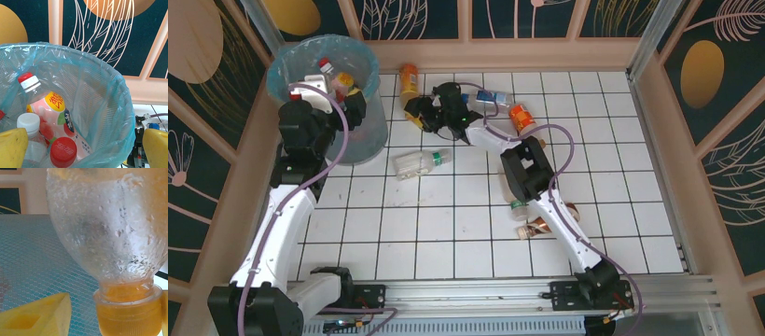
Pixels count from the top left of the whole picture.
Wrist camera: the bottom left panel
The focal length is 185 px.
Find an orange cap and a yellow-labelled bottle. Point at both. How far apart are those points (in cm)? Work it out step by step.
Orange cap: pixel (128, 317), depth ≈ 7.6 cm
Yellow-labelled bottle: pixel (110, 212), depth ≈ 6.8 cm
Difference in the image plane ≈ 4.3 cm
Depth difference = 7.6 − 6.8 = 0.8 cm
Straight-line distance = √(difference in the image plane² + depth difference²) = √(4.3² + 0.8²) = 4.4 cm
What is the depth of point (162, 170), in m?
0.070
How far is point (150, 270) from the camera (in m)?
0.080
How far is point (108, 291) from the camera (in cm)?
8.0
